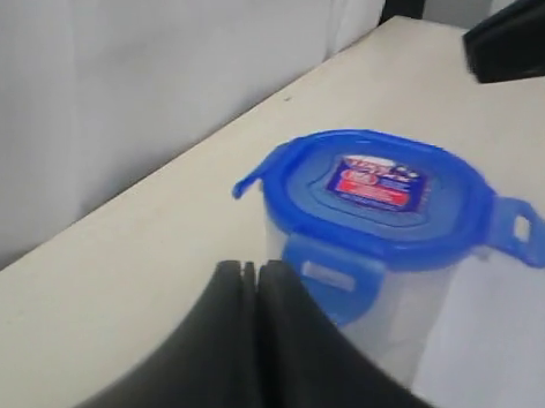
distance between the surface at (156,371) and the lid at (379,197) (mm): 142
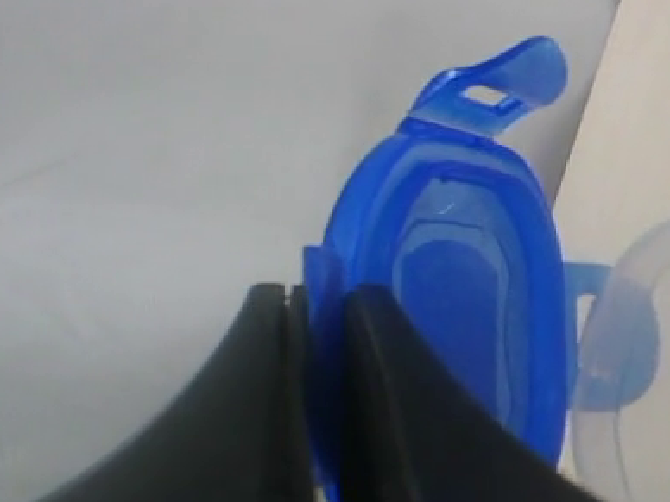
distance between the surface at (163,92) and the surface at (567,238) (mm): 225
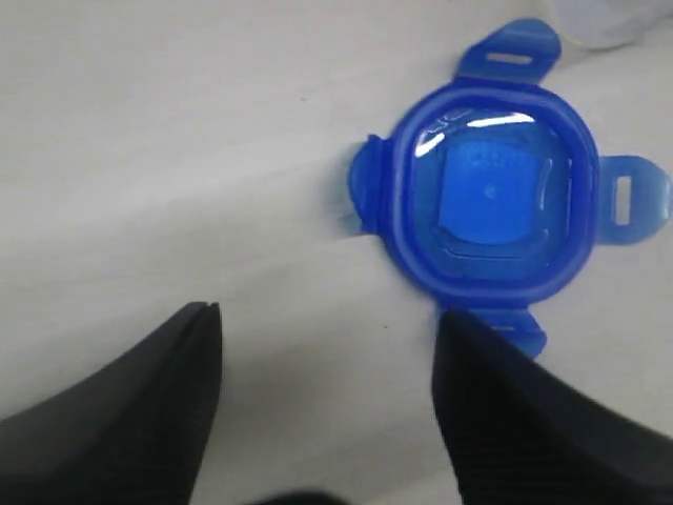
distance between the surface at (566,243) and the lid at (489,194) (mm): 36
